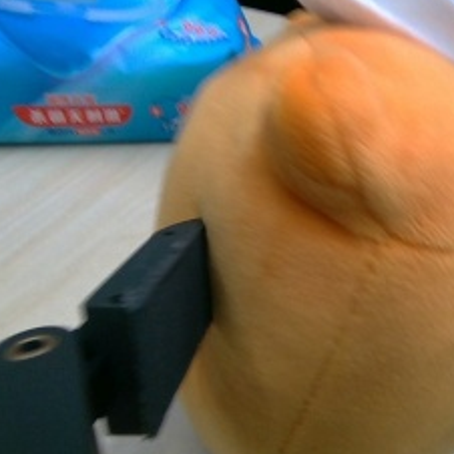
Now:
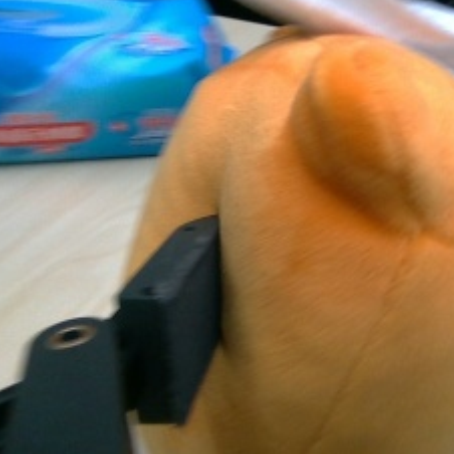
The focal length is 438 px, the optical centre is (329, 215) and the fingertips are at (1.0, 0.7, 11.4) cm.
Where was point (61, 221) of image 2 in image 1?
[103, 201]
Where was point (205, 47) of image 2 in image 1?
[243, 37]
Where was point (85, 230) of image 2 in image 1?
[127, 209]
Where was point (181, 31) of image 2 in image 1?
[217, 20]
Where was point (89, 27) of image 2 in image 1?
[130, 13]
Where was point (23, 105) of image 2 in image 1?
[65, 87]
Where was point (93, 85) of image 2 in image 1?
[134, 70]
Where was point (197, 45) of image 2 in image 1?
[233, 35]
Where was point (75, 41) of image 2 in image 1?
[117, 26]
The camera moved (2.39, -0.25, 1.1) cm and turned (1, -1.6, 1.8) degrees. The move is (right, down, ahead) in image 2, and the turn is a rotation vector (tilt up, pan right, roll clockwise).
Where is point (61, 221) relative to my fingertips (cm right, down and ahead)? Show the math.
In image 1: (103, 201)
Lens distortion: small
Without the rotation = (103, 201) rotated by (-1, 1.6, -1.8) degrees = (118, 216)
Parallax in x = 118 - 61 = 57 px
Pixels from centre = 118 - 329 = -211 px
Depth = (focal length × move right - pixels from centre × move ahead) / parallax = (438 × 2.39 - (-211) × 1.1) / 57 = (1046.82 - (-232.1)) / 57 = 1278.92 / 57 = 22.4 cm
Right of the camera = (x - centre x) × depth / focal length = (61 - 329) × 22.4 / 438 = -13.7 cm
Down from the camera = (y - centre y) × depth / focal length = (221 - 215) × 22.4 / 438 = 0.3 cm
From the fingertips = (right, down, depth) - fingertips = (-13.7, 0.3, 22.4) - (1.0, 0.7, 11.4) = (-14.7, -0.4, 11.0) cm
Between the fingers? no
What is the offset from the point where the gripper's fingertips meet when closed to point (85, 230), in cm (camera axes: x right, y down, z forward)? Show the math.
In image 1: (127, 209)
Lens distortion: small
Without the rotation = (127, 209) rotated by (-1, 1.6, -1.8) degrees = (142, 223)
Parallax in x = 142 - 85 = 57 px
Pixels from centre = 142 - 329 = -187 px
Depth = (focal length × move right - pixels from centre × move ahead) / parallax = (438 × 2.39 - (-187) × 1.1) / 57 = (1046.82 - (-205.7)) / 57 = 1252.52 / 57 = 22.0 cm
Right of the camera = (x - centre x) × depth / focal length = (85 - 329) × 22.0 / 438 = -12.3 cm
Down from the camera = (y - centre y) × depth / focal length = (230 - 215) × 22.0 / 438 = 0.8 cm
From the fingertips = (right, down, depth) - fingertips = (-12.3, 0.8, 22.0) - (1.0, 0.7, 11.4) = (-13.3, 0.1, 10.6) cm
Between the fingers? no
